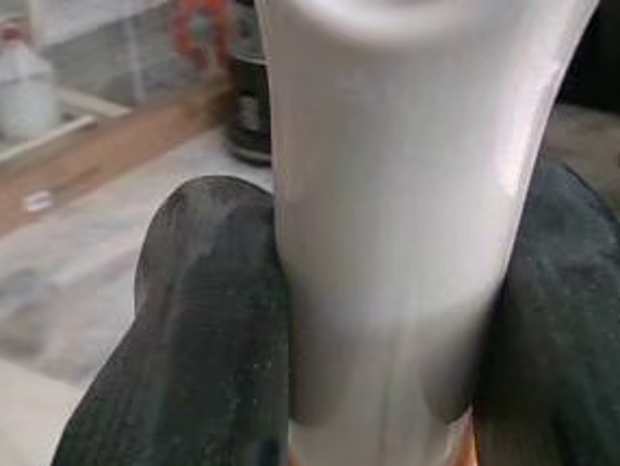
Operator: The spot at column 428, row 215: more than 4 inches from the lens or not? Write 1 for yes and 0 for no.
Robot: 0
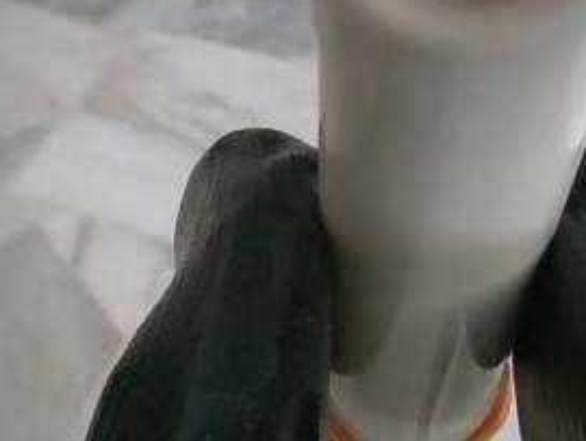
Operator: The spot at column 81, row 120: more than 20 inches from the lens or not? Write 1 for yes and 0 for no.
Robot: 1
